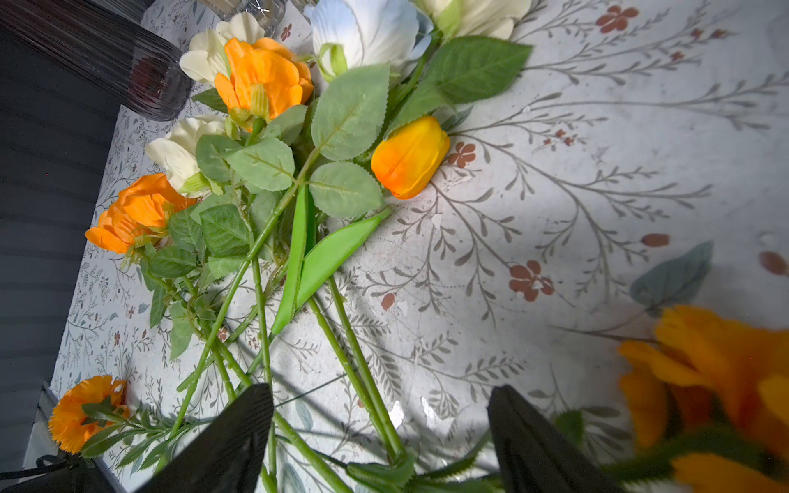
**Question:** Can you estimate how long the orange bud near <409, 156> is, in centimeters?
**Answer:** Around 4.3 centimeters long.

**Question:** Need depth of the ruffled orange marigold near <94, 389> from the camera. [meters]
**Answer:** It's about 0.308 meters away.

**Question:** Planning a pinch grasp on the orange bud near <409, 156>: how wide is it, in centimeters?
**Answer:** Roughly 3.1 centimeters.

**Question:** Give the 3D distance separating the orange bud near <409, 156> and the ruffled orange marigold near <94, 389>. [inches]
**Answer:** roughly 16.6 inches

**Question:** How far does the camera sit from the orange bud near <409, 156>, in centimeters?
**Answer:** Close to 14.8 centimeters.

